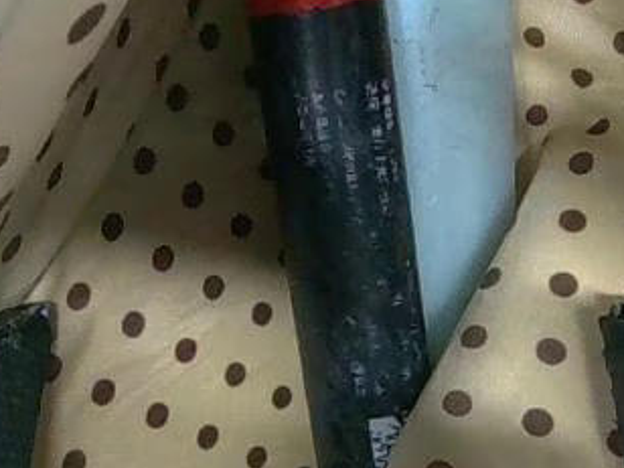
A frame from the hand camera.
the black barrel near <327, 179> camera range (centimeters)	9.7
the spot at pixel <213, 195> depth from viewpoint (centimeters)	11.5
true distance the black barrel near <327, 179> to the spot at pixel <67, 410> (centimeters)	5.0
measured depth of the spot at pixel <466, 294> (centimeters)	10.6
depth reading for the spot at pixel <321, 276> (centimeters)	9.9
the spot at pixel <67, 410> distance to camera (centimeters)	11.1
